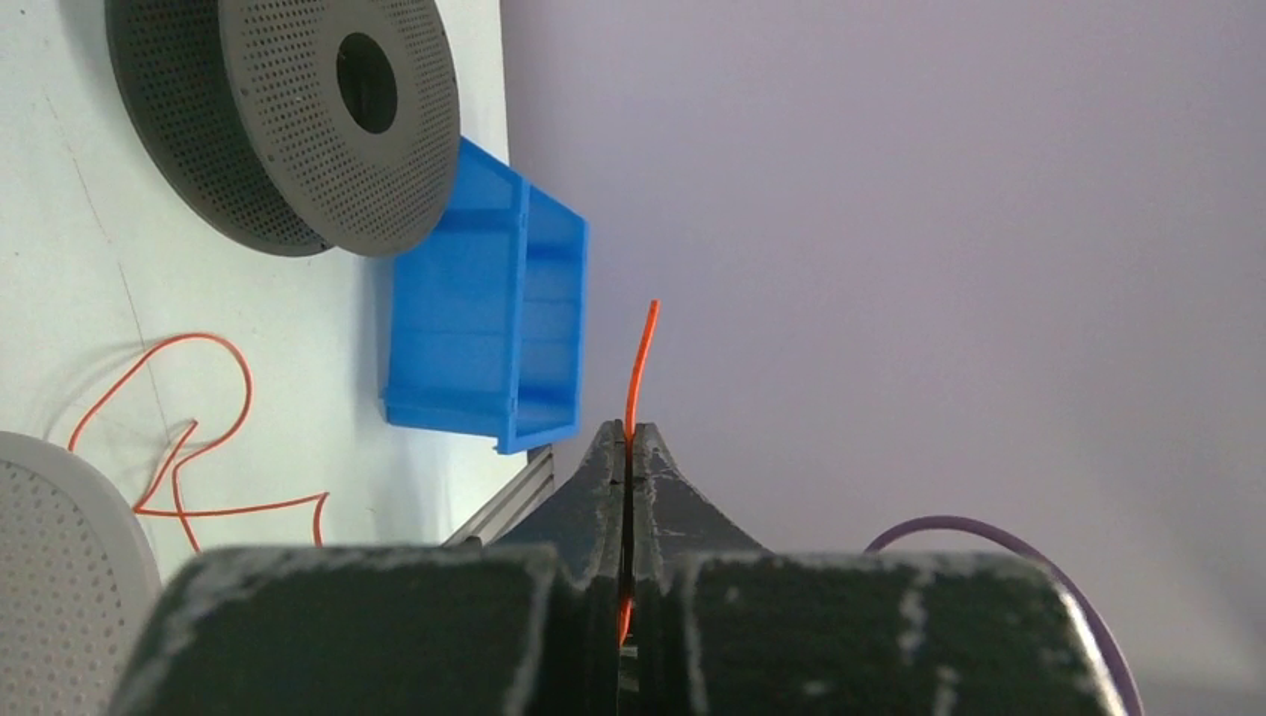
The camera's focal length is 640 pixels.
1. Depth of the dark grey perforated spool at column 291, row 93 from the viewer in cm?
31.2 cm
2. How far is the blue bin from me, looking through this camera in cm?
47.8 cm
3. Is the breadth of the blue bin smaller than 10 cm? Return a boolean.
False
